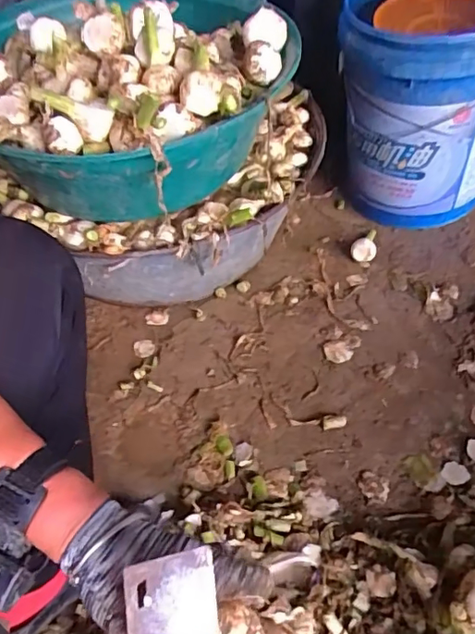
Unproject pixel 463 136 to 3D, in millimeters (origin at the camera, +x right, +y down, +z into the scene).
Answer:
(387, -309, 964)

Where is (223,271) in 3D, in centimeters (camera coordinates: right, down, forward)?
(-2.7, -7.8, 93.7)

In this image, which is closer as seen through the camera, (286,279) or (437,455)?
(437,455)

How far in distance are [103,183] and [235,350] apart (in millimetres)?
364

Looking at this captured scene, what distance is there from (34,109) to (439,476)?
760 mm

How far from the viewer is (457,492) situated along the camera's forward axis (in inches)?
28.94

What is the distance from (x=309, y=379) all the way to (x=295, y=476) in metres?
0.17

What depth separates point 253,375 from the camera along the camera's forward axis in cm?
88.3

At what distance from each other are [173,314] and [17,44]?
51.4 centimetres

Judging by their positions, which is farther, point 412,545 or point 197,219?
point 197,219

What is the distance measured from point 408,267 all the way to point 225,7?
22.93 inches

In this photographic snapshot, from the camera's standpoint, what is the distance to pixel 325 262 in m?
1.09

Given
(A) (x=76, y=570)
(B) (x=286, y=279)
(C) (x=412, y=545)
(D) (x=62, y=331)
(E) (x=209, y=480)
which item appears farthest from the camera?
(B) (x=286, y=279)

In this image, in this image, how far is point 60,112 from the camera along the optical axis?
674 mm

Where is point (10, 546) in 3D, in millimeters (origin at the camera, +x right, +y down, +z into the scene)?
(-153, 155, 341)

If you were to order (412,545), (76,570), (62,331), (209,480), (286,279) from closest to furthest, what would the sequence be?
(76,570)
(62,331)
(412,545)
(209,480)
(286,279)

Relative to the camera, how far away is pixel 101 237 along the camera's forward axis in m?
0.80

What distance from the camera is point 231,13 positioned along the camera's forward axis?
0.98 m

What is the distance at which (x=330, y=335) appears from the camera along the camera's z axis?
3.060 ft

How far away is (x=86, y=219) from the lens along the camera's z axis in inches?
32.32

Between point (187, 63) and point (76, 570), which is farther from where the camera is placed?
point (187, 63)

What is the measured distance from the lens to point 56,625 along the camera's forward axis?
0.62 meters

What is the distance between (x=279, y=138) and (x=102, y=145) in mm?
418
